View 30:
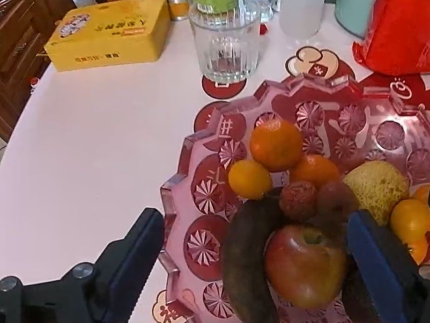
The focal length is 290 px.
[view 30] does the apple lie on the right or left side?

Right

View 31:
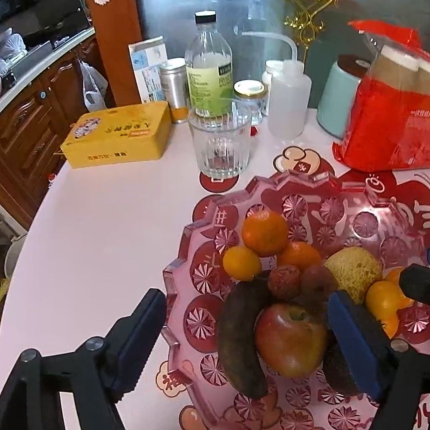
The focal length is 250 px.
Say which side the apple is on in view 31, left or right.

Right

